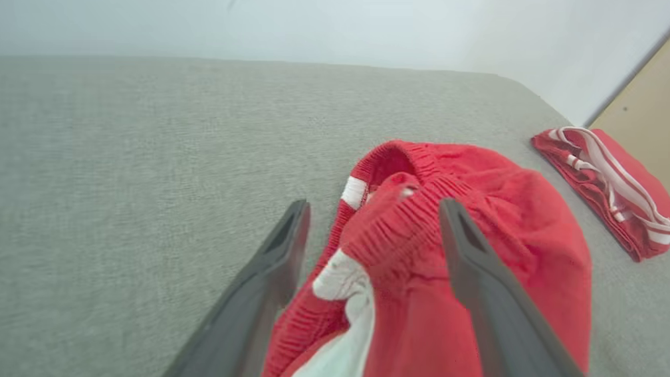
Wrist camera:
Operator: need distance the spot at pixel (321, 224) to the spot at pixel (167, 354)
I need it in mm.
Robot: 101 mm.
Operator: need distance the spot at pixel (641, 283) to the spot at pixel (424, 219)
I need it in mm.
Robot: 305 mm.
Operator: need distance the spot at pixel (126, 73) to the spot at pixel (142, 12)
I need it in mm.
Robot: 206 mm.
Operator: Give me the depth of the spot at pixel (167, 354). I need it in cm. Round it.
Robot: 14 cm.
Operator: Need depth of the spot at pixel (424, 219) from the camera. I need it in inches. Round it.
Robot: 5 in.
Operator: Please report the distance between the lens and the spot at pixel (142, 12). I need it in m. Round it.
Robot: 0.41 m.
